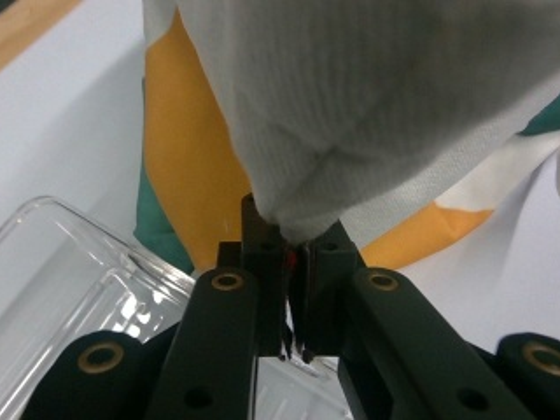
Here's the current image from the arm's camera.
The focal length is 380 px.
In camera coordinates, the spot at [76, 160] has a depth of 9.1 inches.
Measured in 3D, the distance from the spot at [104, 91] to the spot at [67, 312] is 6.0 inches.
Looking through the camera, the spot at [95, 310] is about 7.5 inches away.
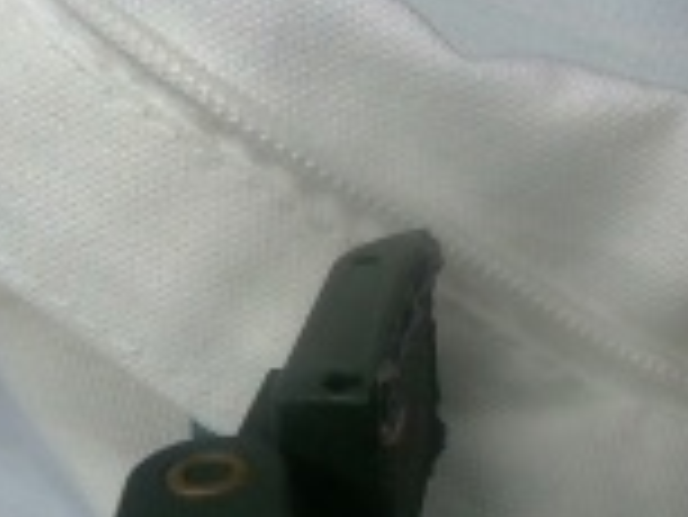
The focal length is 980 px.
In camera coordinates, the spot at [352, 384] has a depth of 2.8 inches.
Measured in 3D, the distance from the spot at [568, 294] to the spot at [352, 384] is 1.7 inches.
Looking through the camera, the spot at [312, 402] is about 2.7 inches away.
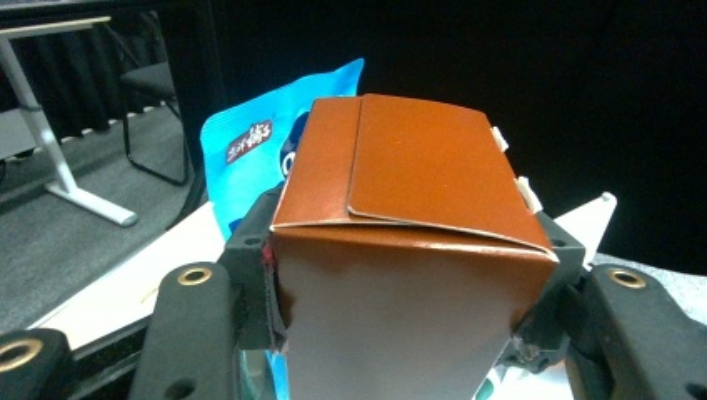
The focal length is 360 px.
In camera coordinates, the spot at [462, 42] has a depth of 35.5 inches.
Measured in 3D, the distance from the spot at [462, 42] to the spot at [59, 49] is 77.5 inches.
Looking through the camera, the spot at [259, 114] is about 7.2 inches away.
